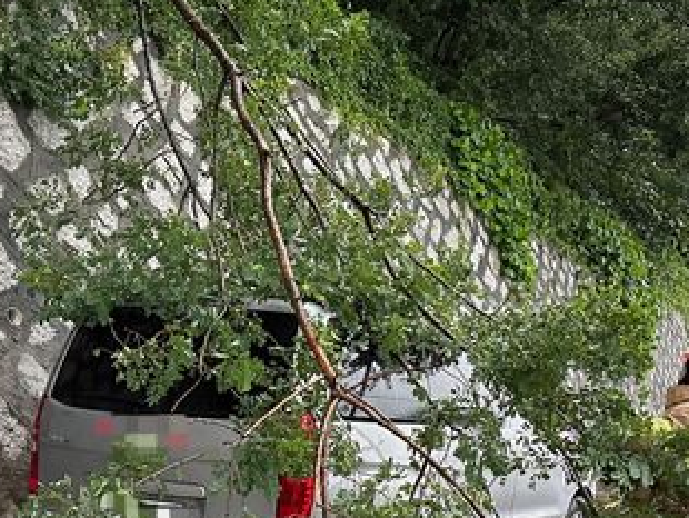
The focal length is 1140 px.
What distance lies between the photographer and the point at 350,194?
16.9ft

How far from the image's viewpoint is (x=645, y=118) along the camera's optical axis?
16.2 m

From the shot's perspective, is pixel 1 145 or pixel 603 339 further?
pixel 1 145

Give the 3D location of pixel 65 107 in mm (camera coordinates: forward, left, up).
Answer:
(7424, 1759, 943)

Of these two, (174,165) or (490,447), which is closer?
(490,447)

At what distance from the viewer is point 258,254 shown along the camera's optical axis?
15.4 ft

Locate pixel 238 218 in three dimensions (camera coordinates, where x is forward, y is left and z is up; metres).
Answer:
(5.02, 0.46, 0.17)

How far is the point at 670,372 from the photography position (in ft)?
76.3

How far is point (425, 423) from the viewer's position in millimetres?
3959

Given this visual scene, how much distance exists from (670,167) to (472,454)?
47.5 feet

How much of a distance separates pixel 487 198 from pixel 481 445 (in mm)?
11199

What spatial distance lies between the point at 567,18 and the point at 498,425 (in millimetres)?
11590

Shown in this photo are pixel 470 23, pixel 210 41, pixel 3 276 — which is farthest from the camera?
pixel 470 23

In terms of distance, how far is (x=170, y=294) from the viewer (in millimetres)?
4588

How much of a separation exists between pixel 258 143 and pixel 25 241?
2173 millimetres

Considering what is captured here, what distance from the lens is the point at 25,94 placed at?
7.22 meters

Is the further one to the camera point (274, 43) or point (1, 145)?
point (1, 145)

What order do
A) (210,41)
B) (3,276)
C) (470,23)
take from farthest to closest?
(470,23)
(3,276)
(210,41)

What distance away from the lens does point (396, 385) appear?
468 centimetres

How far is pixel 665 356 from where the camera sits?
73.0 feet

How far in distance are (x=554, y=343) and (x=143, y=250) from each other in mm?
1926

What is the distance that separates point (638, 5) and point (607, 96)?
1.84 meters

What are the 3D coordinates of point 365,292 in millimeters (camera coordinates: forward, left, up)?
(4390, -83, -131)
